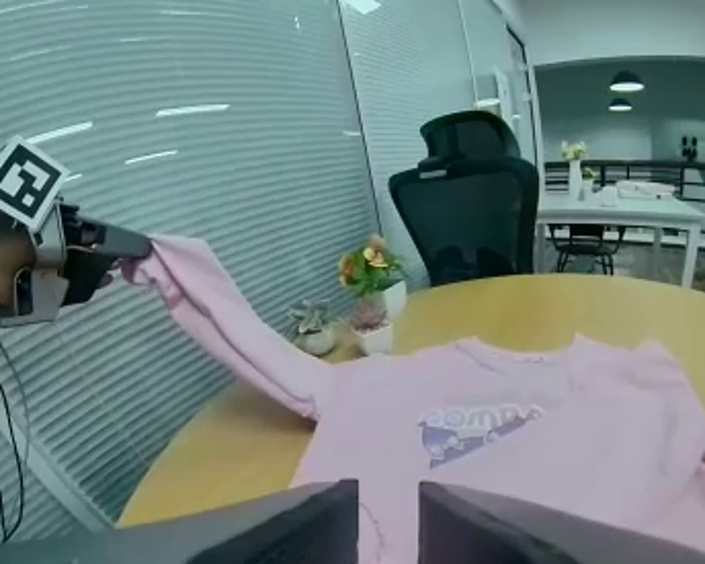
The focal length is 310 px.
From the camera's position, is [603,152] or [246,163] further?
[603,152]

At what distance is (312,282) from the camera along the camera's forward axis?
0.89m

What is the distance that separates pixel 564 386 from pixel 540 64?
402.7 centimetres

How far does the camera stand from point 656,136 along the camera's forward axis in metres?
2.82

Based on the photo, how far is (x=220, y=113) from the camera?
2.184 feet

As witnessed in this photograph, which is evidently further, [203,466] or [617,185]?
[617,185]

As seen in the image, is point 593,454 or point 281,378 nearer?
point 593,454

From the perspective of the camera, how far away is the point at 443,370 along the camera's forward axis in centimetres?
37.1

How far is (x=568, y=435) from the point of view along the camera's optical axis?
0.717 ft

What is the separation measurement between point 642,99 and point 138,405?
539.9 cm

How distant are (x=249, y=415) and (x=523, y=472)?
34.3 cm

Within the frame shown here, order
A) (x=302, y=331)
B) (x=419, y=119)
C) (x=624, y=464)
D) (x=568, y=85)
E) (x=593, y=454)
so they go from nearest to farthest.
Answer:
(x=624, y=464) → (x=593, y=454) → (x=302, y=331) → (x=419, y=119) → (x=568, y=85)

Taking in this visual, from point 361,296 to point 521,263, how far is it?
1.798ft

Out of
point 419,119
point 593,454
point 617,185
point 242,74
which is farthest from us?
point 617,185

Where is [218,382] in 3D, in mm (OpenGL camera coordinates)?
(-326, -231, -695)

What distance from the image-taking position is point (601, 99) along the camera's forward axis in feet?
10.31

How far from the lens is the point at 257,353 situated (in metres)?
0.33

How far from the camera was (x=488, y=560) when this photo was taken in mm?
55

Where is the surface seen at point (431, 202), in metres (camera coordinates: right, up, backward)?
(0.239, 0.253, -0.938)

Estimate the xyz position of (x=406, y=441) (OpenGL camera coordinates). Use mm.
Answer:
(51, -157, -274)

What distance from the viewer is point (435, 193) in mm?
904

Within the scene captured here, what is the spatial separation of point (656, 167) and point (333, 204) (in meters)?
4.42

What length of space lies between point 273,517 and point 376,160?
3.525 feet
